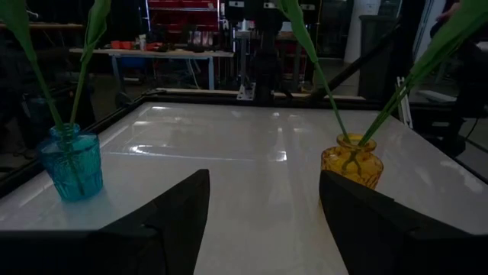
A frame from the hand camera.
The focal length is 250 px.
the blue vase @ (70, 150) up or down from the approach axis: down
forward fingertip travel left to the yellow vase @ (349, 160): 0.17 meters
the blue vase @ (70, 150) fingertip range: 0.31 meters
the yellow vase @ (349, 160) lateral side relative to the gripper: right
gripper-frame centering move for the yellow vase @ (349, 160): right 0.11 meters and down 0.06 meters
